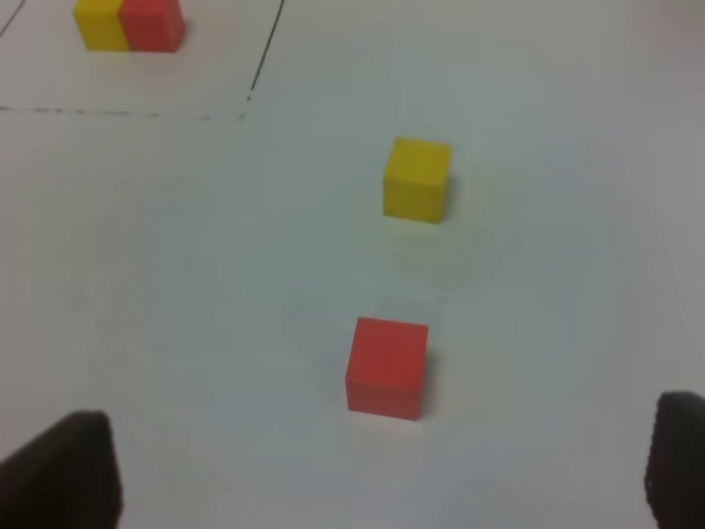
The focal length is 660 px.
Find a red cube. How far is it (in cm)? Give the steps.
Pixel: (386, 367)
Edge pixels: (380, 414), (392, 321)
Size in the image = √((392 − 380)² + (414 − 321)²) = 94 px
Real size ≈ 5.2 cm
Distance from the camera = focal length × real size ÷ size in the image = 660 × 5.2 ÷ 94 = 36.5 cm
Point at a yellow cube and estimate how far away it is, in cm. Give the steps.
Pixel: (418, 180)
Edge pixels: (410, 220), (421, 140)
Size in the image = √((421 − 410)² + (220 − 140)²) = 81 px
Real size ≈ 5.5 cm
Distance from the camera = focal length × real size ÷ size in the image = 660 × 5.5 ÷ 81 = 44.8 cm
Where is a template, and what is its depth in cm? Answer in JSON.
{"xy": [128, 24], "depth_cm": 57.2}
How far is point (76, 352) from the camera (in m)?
0.409
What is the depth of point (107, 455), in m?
0.115
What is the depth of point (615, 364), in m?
0.393
